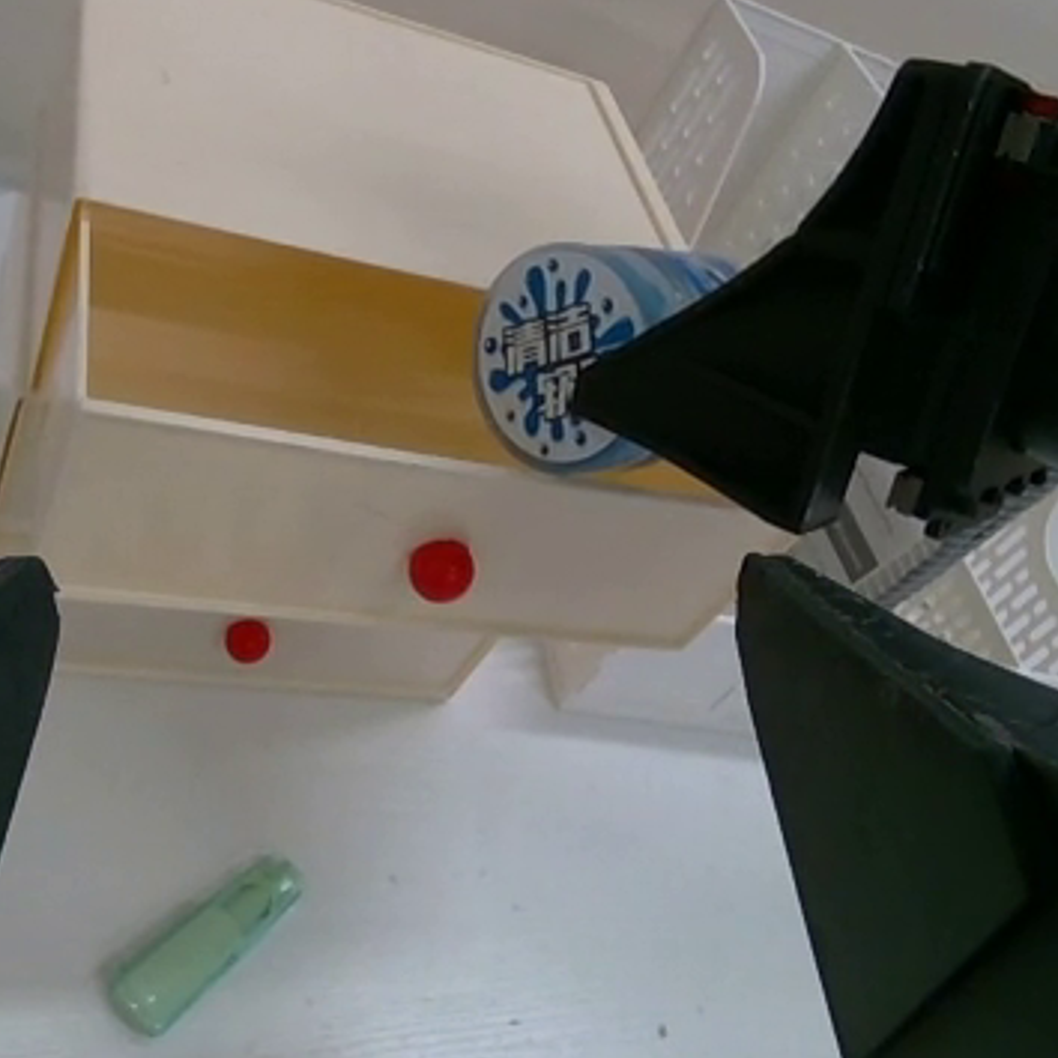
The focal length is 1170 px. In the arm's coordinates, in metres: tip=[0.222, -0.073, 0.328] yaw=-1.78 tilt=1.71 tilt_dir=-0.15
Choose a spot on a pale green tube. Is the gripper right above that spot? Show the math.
Pale green tube: pixel (162, 981)
Where the gripper would land: below the picture
Offset right in the picture ≈ 0.039 m
Offset up in the picture ≈ 0.077 m
Picture right, in the arm's axes = (cos(yaw), sin(yaw)) = (cos(-1.78), sin(-1.78)) = (-0.208, -0.978)
Picture up, in the arm's axes = (-sin(yaw), cos(yaw)) = (0.978, -0.208)
Move = offset right · picture right + offset up · picture up = 0.039 · (-0.208, -0.978) + 0.077 · (0.978, -0.208) = (0.067, -0.054) m
Target = tip + move = (0.222, -0.073) + (0.067, -0.054) = (0.289, -0.127) m
Length of the move = √(0.067² + (-0.054)²) = 0.086 m
Lined up (within 0.02 m)? 0.086 ≥ 0.02, so no
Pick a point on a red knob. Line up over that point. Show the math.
Red knob: pixel (440, 563)
Where the gripper would land: below the picture
Offset right in the picture ≈ 0.062 m
Offset up in the picture ≈ 0.125 m
Picture right, in the arm's axes = (cos(yaw), sin(yaw)) = (cos(-1.78), sin(-1.78)) = (-0.208, -0.978)
Picture up, in the arm's axes = (-sin(yaw), cos(yaw)) = (0.978, -0.208)
Move = offset right · picture right + offset up · picture up = 0.062 · (-0.208, -0.978) + 0.125 · (0.978, -0.208) = (0.109, -0.087) m
Target = tip + move = (0.222, -0.073) + (0.109, -0.087) = (0.331, -0.160) m
Length of the move = √(0.109² + (-0.087)²) = 0.139 m
Already lined up (within 0.02 m)? 0.139 ≥ 0.02, so no
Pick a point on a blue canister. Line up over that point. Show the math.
Blue canister: pixel (566, 303)
Where the gripper would land: below the picture
Offset right in the picture ≈ 0.067 m
Offset up in the picture ≈ 0.157 m
Picture right, in the arm's axes = (cos(yaw), sin(yaw)) = (cos(-1.78), sin(-1.78)) = (-0.208, -0.978)
Picture up, in the arm's axes = (-sin(yaw), cos(yaw)) = (0.978, -0.208)
Move = offset right · picture right + offset up · picture up = 0.067 · (-0.208, -0.978) + 0.157 · (0.978, -0.208) = (0.140, -0.098) m
Target = tip + move = (0.222, -0.073) + (0.140, -0.098) = (0.362, -0.171) m
Length of the move = √(0.140² + (-0.098)²) = 0.171 m
Already lined up (within 0.02 m)? 0.171 ≥ 0.02, so no
